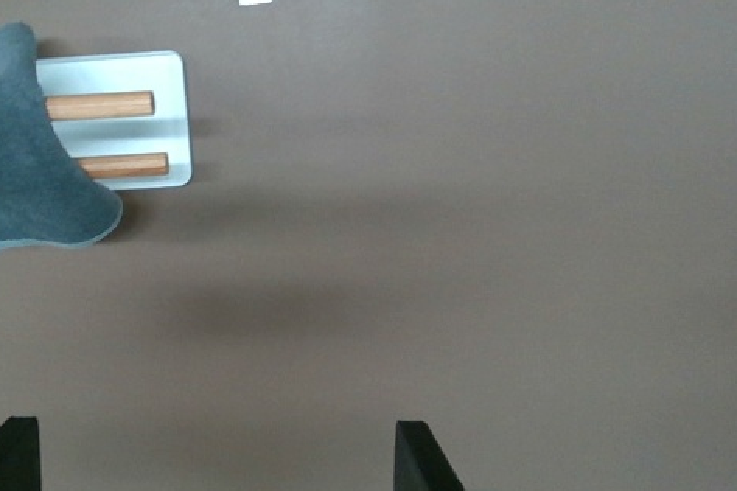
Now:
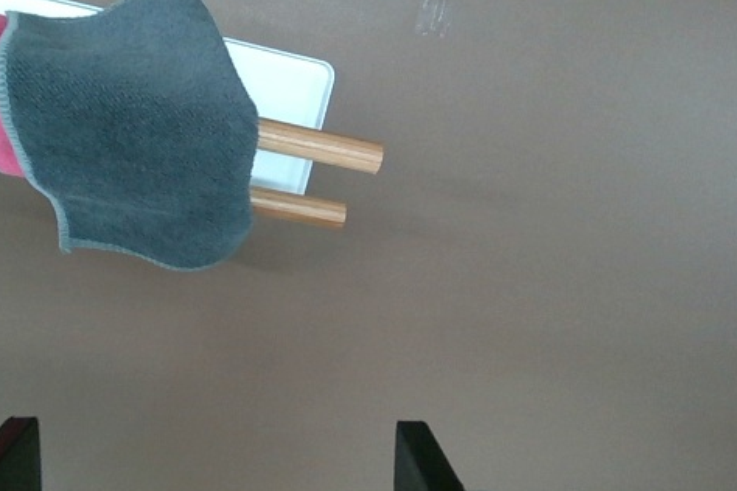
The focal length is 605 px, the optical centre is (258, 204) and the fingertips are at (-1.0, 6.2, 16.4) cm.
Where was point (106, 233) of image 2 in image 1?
[15, 230]
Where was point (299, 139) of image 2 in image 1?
[81, 103]
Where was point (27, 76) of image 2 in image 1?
out of view
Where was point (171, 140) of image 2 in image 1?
out of view
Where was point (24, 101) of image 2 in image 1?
out of view
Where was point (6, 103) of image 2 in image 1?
out of view
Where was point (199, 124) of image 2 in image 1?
out of view
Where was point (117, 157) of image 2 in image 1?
out of view
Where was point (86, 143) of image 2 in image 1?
out of view
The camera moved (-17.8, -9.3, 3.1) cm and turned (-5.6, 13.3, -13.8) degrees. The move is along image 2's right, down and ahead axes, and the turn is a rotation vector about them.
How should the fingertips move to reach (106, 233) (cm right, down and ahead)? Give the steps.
In image 1: (15, 230)
Lens distortion: small
Without the rotation = (15, 230) rotated by (5.6, -13.3, 13.8) degrees = (-161, 85)
Disparity in x = -161 - 106 = -267 px
Pixels from centre = -161 - 258 = -419 px
Depth = (focal length * move right - pixels from centre * move ahead) / disparity = (605 * (-17.8) - (-419) * 3.1) / (-267) = (-10769 - (-1298.9)) / (-267) = -9470.1 / (-267) = 35.5 cm
Right of the camera = (x - centre x) * depth / focal length = (106 - 258) * 35.5 / 605 = -8.9 cm
Down from the camera = (y - centre y) * depth / focal length = (233 - 204) * 35.5 / 605 = 1.7 cm
From the fingertips = (right, down, depth) - fingertips = (-8.9, 1.7, 35.5) - (-1.0, 6.2, 16.4) = (-7.9, -4.5, 19.1) cm
If I closed now, would that point be between the fingertips? no
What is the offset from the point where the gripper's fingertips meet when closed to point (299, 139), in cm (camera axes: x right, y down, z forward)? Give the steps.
In image 1: (81, 103)
Lens distortion: small
Without the rotation = (81, 103) rotated by (5.6, -13.3, 13.8) degrees = (-49, -35)
Disparity in x = -49 - 299 = -348 px
Pixels from centre = -49 - 258 = -307 px
Depth = (focal length * move right - pixels from centre * move ahead) / disparity = (605 * (-17.8) - (-307) * 3.1) / (-348) = (-10769 - (-951.7)) / (-348) = -9817.3 / (-348) = 28.2 cm
Right of the camera = (x - centre x) * depth / focal length = (299 - 258) * 28.2 / 605 = 1.9 cm
Down from the camera = (y - centre y) * depth / focal length = (139 - 204) * 28.2 / 605 = -3.0 cm
From the fingertips = (right, down, depth) - fingertips = (1.9, -3.0, 28.2) - (-1.0, 6.2, 16.4) = (2.9, -9.2, 11.8) cm
If I closed now, would that point be between the fingertips? no
